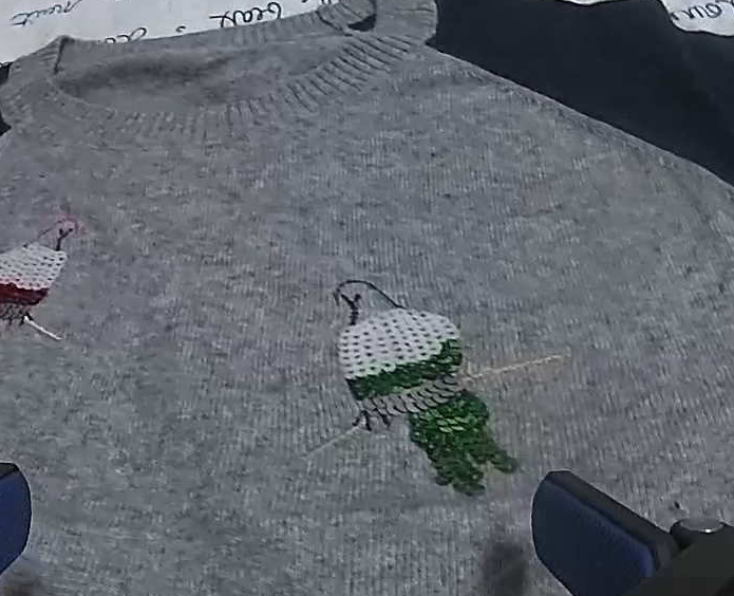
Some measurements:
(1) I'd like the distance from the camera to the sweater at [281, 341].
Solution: 218 mm
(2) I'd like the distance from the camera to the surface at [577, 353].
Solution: 204 mm
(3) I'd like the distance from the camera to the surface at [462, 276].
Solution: 228 mm
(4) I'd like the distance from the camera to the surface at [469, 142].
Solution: 269 mm
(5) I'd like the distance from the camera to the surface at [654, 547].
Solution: 100 mm
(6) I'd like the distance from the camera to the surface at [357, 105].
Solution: 290 mm
